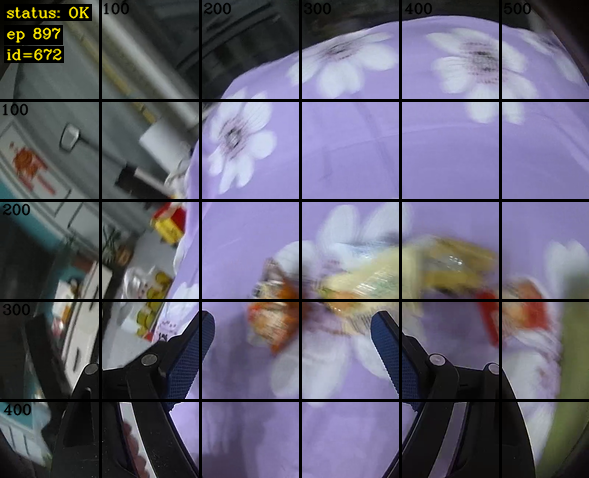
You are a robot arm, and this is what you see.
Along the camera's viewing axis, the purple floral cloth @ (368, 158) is 34.1 cm out.
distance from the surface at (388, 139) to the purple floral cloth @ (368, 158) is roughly 5.7 cm
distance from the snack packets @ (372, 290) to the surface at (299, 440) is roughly 17.6 cm
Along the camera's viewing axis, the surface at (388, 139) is 33.6 cm out.
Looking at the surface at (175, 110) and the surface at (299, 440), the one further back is the surface at (175, 110).
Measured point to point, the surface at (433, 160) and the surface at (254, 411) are 42.3 cm apart.
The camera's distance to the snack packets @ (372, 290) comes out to 18.6 cm.
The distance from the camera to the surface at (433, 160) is 28.0 cm.
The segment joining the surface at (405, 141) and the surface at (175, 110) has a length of 118.2 cm.
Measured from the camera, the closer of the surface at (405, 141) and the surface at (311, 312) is the surface at (311, 312).
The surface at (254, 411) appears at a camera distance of 21.7 cm.
